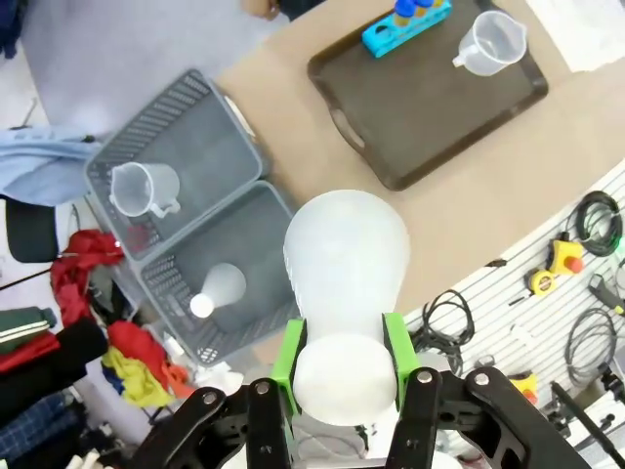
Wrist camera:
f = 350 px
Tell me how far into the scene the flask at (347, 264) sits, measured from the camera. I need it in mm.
164
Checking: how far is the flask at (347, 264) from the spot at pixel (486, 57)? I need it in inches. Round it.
19
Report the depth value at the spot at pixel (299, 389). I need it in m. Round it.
0.11
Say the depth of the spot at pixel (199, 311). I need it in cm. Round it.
56
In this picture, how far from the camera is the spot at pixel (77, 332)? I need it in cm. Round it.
135
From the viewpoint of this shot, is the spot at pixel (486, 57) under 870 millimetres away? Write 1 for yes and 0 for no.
1
